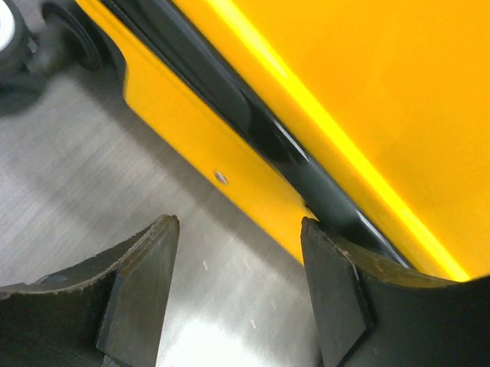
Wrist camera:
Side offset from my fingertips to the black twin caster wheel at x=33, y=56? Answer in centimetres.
11.2 centimetres left
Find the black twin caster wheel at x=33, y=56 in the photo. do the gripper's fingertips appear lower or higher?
Lower
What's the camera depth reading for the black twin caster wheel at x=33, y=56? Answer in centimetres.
Roughly 16.3 centimetres
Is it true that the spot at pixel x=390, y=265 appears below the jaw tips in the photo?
Yes
